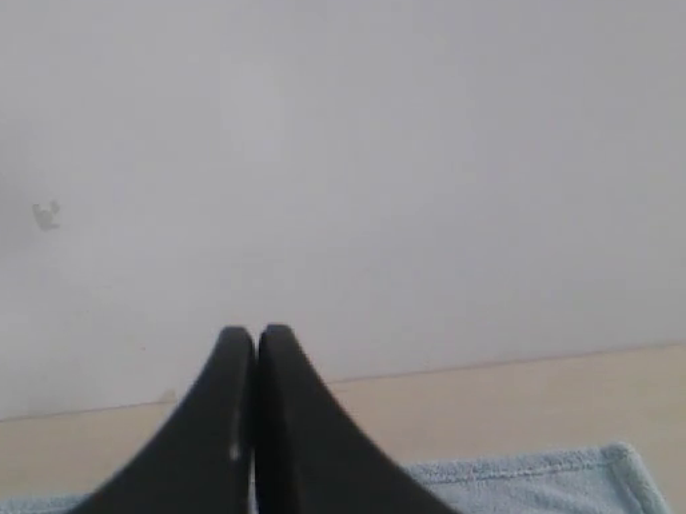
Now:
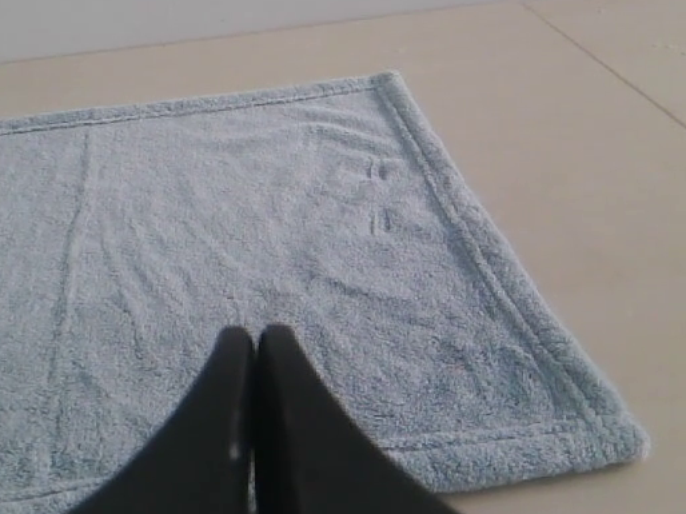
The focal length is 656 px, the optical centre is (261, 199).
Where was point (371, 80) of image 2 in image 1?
[603, 453]
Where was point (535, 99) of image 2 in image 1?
out of view
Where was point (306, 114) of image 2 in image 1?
[535, 499]
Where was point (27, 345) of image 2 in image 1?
out of view
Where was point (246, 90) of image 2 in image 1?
[463, 454]
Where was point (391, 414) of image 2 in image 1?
out of view
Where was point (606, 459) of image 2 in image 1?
out of view
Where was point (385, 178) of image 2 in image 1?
out of view
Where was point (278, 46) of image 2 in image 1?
[489, 391]
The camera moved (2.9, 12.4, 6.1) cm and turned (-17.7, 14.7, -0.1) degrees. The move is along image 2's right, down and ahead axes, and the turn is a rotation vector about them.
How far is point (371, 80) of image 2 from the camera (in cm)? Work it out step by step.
Same point in image 1: (603, 453)
Lens distortion: small
Without the rotation = (603, 453) rotated by (17.7, -14.7, 0.1) degrees = (395, 226)
Disparity in y = 226 - 80 = 146 px
Pixels from centre = 226 - 199 = 27 px
Depth = (focal length × move down - pixels from centre × move ahead) / disparity = (656 × 12.4 - 27 × 6.1) / 146 = (8134.4 - 164.7) / 146 = 7969.7 / 146 = 54.6 cm
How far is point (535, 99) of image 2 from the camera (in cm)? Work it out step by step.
Same point in image 1: out of view, so can't triangulate
Estimated depth ≈ 51.2 cm
